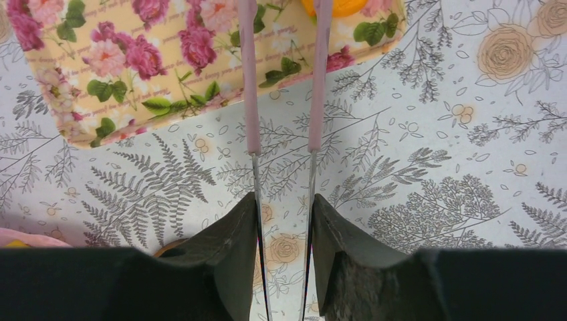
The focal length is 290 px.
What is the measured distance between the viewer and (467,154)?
23.5cm

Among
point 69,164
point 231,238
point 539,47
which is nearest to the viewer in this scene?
point 231,238

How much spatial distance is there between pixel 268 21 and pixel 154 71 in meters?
0.104

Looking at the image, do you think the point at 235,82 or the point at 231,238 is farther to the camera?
the point at 235,82

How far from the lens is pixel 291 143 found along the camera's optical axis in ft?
0.808

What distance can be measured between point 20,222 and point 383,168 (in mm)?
356

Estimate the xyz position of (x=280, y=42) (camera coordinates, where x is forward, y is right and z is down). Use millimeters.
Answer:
(227, -5, -95)

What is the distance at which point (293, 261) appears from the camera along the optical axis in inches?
10.59

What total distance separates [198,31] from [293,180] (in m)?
0.144

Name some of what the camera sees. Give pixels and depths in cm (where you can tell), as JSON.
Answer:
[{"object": "orange sweet", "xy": [337, 6]}, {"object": "floral tray", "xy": [134, 60], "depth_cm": 24.0}]

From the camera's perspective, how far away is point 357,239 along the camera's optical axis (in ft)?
0.283

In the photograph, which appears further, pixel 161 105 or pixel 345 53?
pixel 161 105

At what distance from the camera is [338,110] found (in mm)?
237

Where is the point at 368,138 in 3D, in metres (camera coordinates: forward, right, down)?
(0.239, 0.068, -0.021)

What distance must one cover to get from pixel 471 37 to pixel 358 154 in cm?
12.2

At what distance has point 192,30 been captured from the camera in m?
0.230

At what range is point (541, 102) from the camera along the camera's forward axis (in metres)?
0.221

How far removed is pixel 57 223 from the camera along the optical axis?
0.284 m
